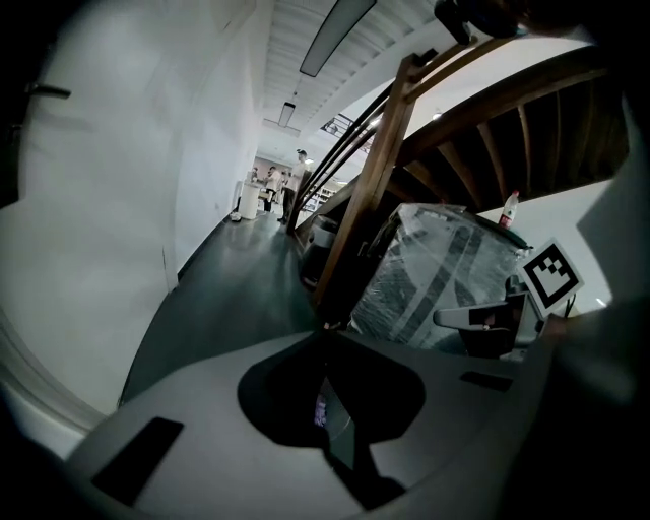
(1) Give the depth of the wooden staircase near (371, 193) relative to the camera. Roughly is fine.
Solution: 1.0 m
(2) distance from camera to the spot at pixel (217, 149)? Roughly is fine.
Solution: 1.2 m
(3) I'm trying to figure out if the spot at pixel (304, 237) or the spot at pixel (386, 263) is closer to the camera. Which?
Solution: the spot at pixel (386, 263)
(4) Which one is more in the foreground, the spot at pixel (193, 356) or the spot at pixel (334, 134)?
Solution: the spot at pixel (193, 356)
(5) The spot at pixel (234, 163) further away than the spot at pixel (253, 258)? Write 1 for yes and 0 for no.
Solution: 1
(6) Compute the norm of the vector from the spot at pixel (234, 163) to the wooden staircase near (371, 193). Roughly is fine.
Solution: 2.3 m
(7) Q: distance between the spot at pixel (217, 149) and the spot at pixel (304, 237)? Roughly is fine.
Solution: 1.6 m
